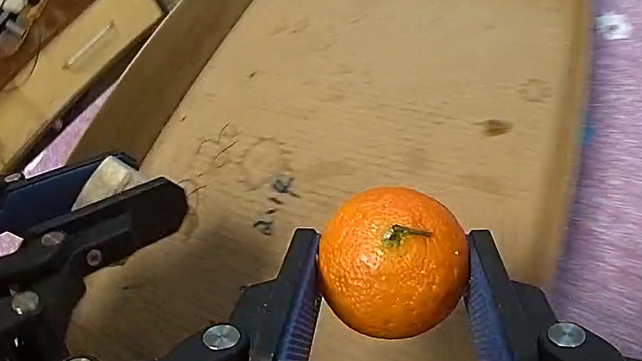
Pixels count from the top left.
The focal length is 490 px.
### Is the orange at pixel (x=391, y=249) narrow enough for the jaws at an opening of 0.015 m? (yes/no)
no

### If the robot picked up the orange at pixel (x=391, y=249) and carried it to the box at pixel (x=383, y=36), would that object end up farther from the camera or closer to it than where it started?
farther

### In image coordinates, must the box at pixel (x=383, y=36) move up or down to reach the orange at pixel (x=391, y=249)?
down

